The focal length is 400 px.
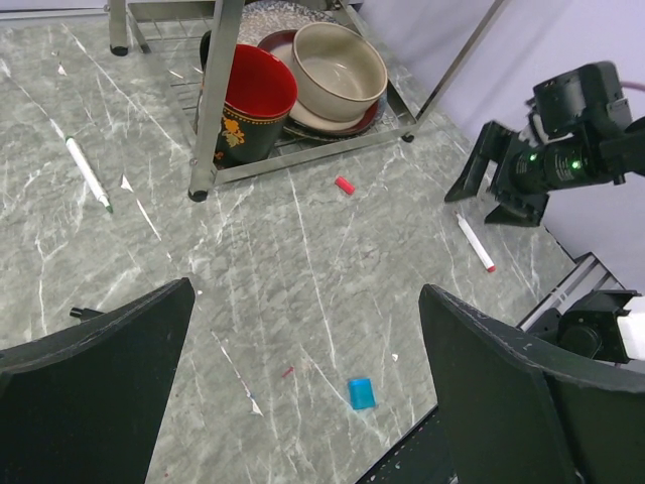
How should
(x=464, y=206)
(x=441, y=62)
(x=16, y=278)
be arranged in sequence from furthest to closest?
(x=441, y=62), (x=464, y=206), (x=16, y=278)

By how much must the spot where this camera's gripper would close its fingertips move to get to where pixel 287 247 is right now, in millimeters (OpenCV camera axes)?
(-37, -14, 355)

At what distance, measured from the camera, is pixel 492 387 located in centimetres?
8.6

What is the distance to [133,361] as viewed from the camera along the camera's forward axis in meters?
0.104

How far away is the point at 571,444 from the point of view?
0.061 m

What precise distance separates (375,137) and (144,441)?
0.576 metres

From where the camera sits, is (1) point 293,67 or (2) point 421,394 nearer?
(2) point 421,394

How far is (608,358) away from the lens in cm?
43.6

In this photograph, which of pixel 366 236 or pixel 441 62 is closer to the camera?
pixel 366 236

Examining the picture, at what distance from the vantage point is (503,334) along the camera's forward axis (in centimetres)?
9.5

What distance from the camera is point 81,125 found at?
0.484 meters

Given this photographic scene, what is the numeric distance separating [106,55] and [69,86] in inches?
3.15

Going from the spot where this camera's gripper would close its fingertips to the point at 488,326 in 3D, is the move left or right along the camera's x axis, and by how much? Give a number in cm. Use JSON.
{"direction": "right", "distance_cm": 4.8}

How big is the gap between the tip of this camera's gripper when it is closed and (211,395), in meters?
0.295

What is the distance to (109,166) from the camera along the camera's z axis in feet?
1.545

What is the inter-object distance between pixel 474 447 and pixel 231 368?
0.350 metres

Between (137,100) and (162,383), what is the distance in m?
0.515

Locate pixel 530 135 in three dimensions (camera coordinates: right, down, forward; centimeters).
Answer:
(26.4, -13.7, 49.3)

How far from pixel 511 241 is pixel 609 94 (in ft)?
1.057

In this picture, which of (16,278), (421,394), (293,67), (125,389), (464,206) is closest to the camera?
(125,389)

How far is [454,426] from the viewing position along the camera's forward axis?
4.34 inches

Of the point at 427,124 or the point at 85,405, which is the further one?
the point at 427,124

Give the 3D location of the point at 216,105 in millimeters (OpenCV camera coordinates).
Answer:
(-101, -134, 380)

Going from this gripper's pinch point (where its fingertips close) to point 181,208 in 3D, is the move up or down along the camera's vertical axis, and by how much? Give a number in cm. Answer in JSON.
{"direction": "up", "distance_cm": 6.2}

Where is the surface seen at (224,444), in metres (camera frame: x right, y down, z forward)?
(-0.093, 0.191, 0.375)

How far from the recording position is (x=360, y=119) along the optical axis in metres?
0.597

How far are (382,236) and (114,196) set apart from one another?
13.77 inches
